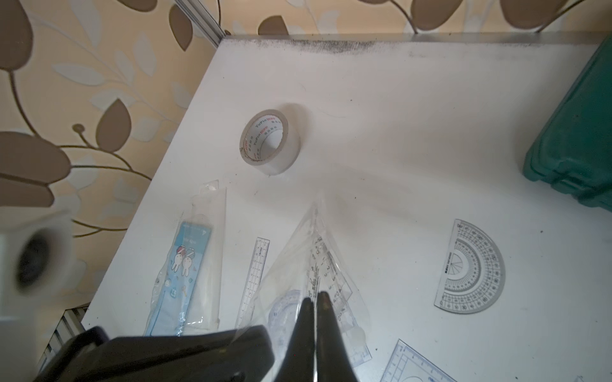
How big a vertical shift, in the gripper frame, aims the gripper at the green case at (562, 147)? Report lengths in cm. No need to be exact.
3 cm up relative to the gripper axis.
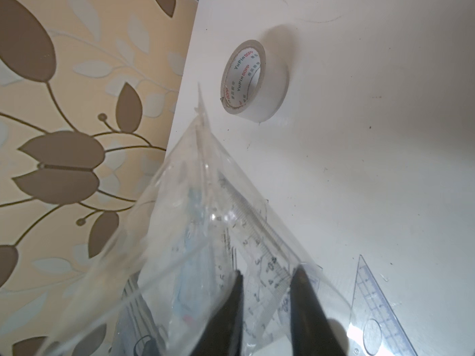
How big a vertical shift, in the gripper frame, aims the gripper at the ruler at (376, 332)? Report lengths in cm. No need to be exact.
13 cm down relative to the gripper axis.
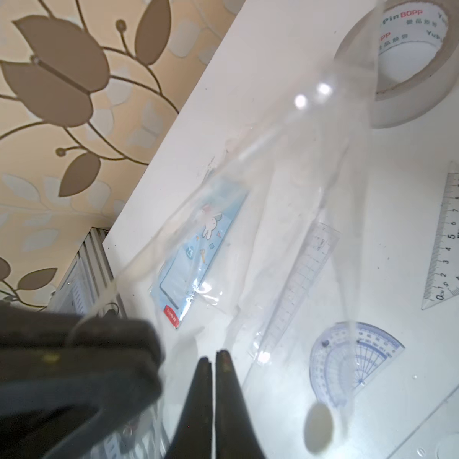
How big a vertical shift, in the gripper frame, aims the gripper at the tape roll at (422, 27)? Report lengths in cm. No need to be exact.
13 cm up relative to the gripper axis.
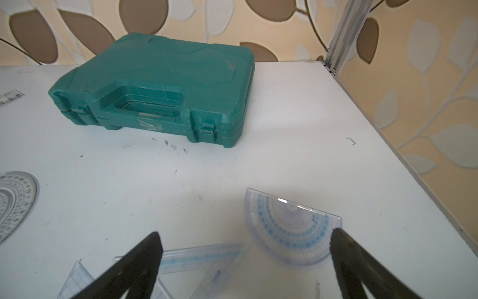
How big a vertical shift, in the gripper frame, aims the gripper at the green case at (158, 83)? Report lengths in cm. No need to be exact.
6 cm up relative to the gripper axis.
